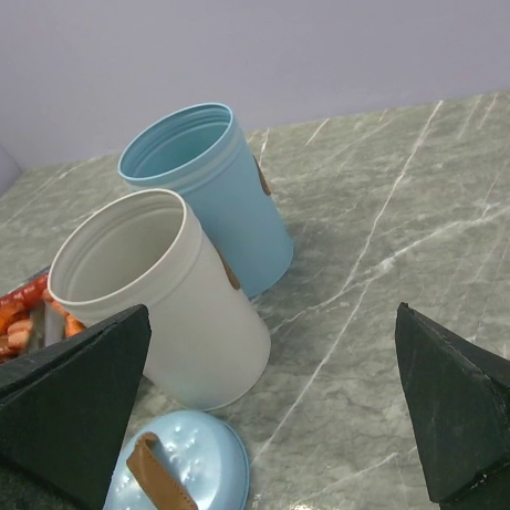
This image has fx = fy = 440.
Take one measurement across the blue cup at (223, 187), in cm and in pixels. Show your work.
True size ≈ 17.8 cm
Opposite edges: (154, 124), (292, 251)
Size in the image = √((292 - 154)² + (251 - 124)²) = 188 px
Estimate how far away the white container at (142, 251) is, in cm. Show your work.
True size ≈ 18.2 cm
Opposite edges: (89, 218), (253, 383)
Size in the image = √((253 - 89)² + (383 - 218)²) = 233 px
Depth = focal length × true size / size in the image = 440 × 18.2 / 233 = 34.4 cm
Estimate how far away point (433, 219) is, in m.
0.418
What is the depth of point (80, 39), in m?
0.623
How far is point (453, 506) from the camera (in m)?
0.097
